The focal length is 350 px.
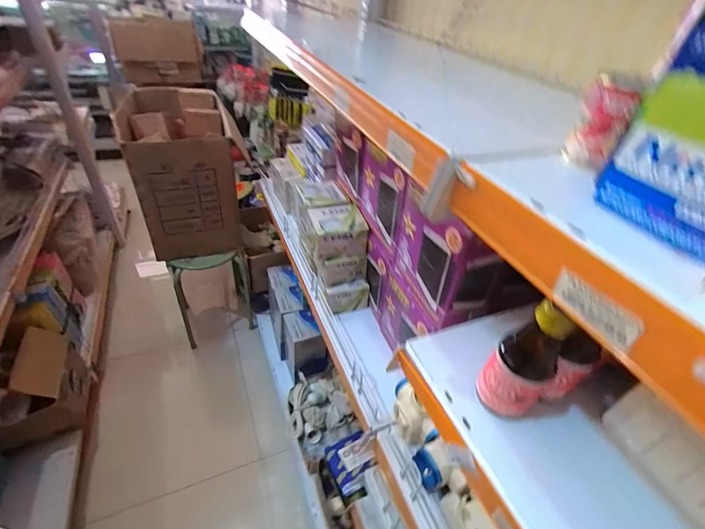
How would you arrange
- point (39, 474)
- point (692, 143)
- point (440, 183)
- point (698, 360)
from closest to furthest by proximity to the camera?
point (698, 360)
point (692, 143)
point (440, 183)
point (39, 474)

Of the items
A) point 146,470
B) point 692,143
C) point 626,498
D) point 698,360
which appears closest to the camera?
point 698,360

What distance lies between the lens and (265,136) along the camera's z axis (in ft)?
6.959

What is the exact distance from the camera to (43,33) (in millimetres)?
1408

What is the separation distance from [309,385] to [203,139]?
0.911 metres

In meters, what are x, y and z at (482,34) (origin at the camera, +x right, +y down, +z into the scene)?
(0.272, -0.484, 0.739)

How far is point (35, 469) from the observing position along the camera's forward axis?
3.540 ft

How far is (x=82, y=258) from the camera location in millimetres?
1521

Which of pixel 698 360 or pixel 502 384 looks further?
pixel 502 384

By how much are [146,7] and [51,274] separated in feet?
4.702

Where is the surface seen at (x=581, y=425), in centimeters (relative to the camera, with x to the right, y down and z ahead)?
(23.0, 16.1, 35.3)

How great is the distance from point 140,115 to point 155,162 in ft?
1.392

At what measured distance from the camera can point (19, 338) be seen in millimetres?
1155

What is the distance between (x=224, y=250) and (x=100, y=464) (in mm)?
1072

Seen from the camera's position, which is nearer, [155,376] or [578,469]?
[578,469]

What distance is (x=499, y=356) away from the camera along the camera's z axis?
0.327 metres

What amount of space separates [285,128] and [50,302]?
1.265 metres

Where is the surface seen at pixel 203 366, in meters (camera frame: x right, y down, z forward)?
(-0.708, 0.482, 1.666)

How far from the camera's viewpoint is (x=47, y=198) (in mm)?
1437

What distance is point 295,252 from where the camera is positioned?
2.881 ft

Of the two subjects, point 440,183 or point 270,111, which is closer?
point 440,183

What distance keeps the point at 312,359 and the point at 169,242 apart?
0.690 m

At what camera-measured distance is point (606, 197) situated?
0.748 ft
